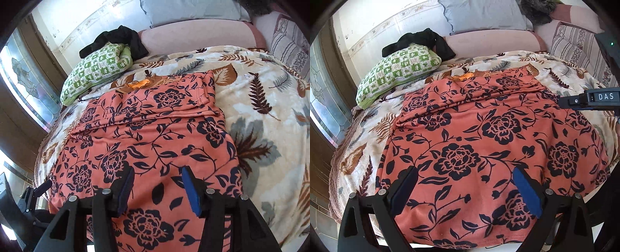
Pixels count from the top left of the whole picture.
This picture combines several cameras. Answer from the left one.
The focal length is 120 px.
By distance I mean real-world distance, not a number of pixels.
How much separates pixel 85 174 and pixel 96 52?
2.021 ft

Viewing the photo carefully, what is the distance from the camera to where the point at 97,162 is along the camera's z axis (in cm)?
23.7

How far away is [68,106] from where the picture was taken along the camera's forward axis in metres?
0.620

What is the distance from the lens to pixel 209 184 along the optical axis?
14.7 centimetres

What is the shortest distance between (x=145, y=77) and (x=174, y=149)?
364 mm

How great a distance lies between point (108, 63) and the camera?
0.456 metres

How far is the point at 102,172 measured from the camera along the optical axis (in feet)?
0.708

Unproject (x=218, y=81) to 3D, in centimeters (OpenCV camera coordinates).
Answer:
(18.0, -16.3, 29.1)

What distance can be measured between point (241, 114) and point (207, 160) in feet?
0.441

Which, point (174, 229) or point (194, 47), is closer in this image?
point (174, 229)

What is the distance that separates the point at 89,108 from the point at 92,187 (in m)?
0.310

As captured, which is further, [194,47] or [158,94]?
[194,47]

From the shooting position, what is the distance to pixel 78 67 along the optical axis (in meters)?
0.478

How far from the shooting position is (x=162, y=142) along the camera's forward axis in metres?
0.214

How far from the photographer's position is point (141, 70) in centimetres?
50.3

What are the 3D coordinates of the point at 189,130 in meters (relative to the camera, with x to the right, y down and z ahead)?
(0.059, -0.012, 0.212)

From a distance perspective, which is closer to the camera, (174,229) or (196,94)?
(174,229)

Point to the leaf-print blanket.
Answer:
[261, 116]
